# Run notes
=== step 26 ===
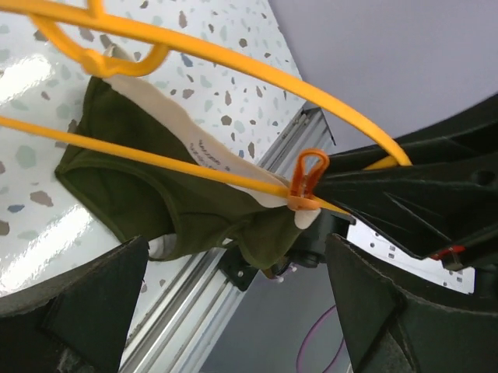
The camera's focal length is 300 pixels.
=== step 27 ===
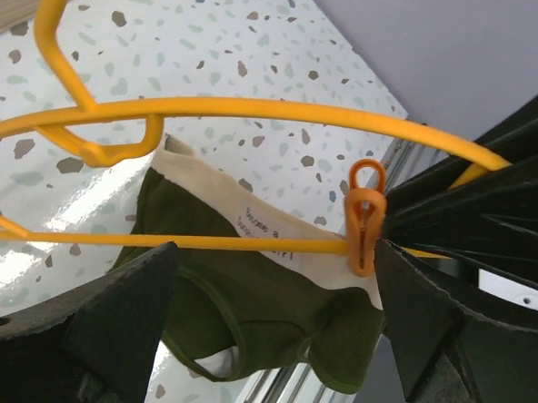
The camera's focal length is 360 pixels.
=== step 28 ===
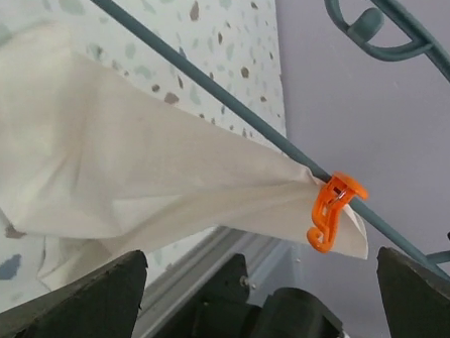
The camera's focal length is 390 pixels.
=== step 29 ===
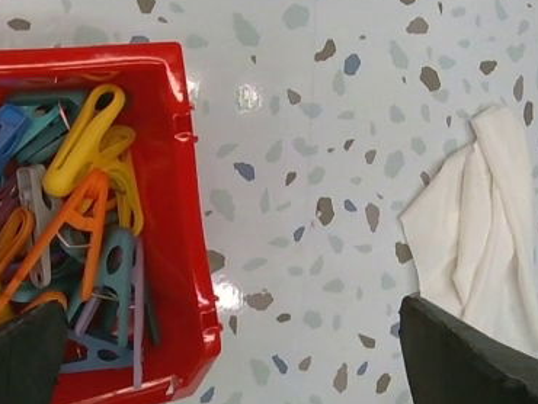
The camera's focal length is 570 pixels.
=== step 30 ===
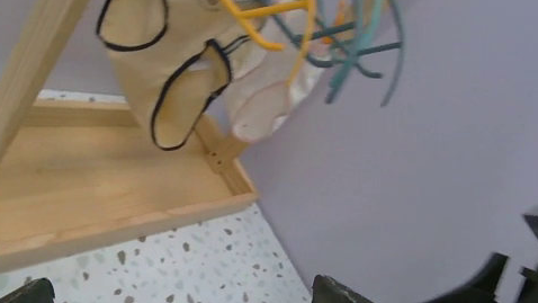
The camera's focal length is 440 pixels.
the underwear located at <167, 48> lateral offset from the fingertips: 37 mm to the left
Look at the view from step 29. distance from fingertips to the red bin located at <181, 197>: 110 mm
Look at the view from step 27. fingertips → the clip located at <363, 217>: 39 mm
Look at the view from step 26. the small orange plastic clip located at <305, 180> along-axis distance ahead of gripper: 41 mm
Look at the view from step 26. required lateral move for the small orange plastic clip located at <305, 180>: right
